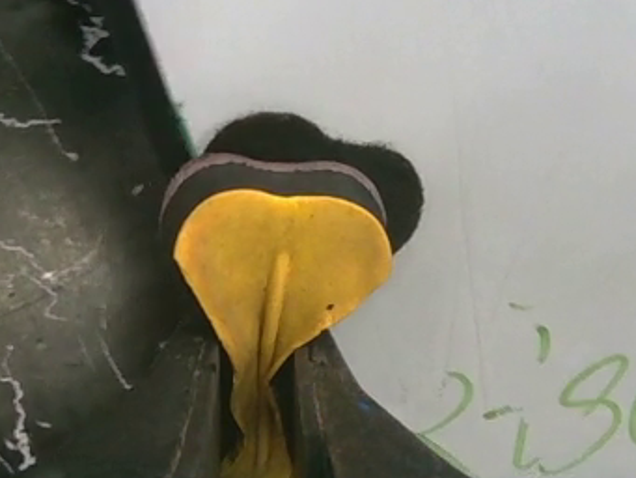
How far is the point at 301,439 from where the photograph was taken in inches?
3.66

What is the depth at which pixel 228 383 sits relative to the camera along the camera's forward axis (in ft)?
0.407

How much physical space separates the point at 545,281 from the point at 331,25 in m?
0.063

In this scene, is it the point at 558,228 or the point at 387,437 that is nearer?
the point at 387,437

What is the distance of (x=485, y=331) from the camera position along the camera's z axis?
155 millimetres

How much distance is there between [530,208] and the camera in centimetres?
14.1

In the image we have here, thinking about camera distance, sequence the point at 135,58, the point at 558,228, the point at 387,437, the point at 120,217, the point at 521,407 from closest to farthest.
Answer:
the point at 387,437, the point at 135,58, the point at 558,228, the point at 521,407, the point at 120,217

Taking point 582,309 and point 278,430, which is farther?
point 582,309

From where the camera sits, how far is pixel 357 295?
0.122 meters

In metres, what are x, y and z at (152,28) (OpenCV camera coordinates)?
(-0.024, -0.031, 0.117)

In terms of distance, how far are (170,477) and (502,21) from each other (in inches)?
3.28

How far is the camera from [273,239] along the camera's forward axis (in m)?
0.117

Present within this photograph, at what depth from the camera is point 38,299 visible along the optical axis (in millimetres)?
187

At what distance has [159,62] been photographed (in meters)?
0.119

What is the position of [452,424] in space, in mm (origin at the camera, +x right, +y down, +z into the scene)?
(27, 38, 167)

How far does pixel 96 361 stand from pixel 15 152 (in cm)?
5.4

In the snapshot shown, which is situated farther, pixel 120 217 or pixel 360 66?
pixel 120 217

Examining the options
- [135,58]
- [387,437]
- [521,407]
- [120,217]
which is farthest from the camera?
[120,217]

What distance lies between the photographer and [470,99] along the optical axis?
12.9 cm

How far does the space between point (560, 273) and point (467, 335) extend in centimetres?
2.1

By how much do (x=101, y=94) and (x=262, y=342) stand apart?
10.4cm

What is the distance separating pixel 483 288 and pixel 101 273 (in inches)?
3.67

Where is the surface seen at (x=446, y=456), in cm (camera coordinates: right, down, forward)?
(2.7, 4.6, 17.1)
